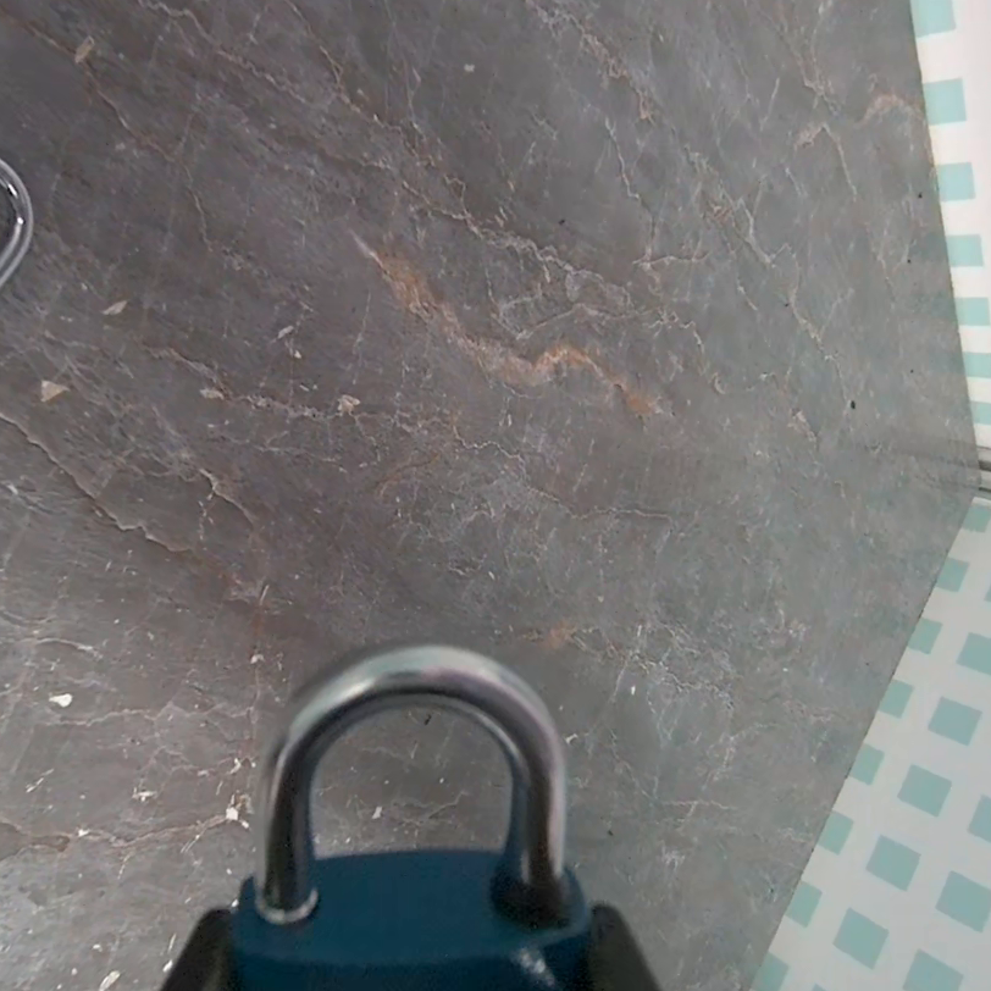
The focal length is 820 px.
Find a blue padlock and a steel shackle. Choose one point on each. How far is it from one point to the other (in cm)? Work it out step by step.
Blue padlock: at (410, 958), depth ≈ 7.9 cm
Steel shackle: at (450, 679), depth ≈ 7.8 cm
Gap in the image plane ≈ 2.6 cm
Depth gap = 7.9 − 7.8 = 0.1 cm
Straight-line distance = √(gap in the image plane² + depth gap²) = √(2.6² + 0.1²) = 2.6 cm
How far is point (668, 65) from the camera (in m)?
0.317
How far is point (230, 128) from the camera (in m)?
0.212
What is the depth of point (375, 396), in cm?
26.0
